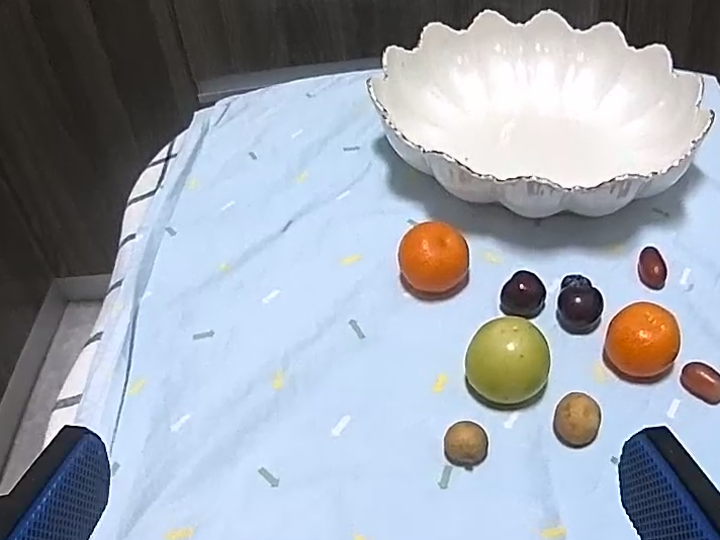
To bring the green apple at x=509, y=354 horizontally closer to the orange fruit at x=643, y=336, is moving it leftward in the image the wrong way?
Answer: yes
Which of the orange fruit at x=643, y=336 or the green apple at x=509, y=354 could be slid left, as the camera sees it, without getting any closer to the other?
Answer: the green apple
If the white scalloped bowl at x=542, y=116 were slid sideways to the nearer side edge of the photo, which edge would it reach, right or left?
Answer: right
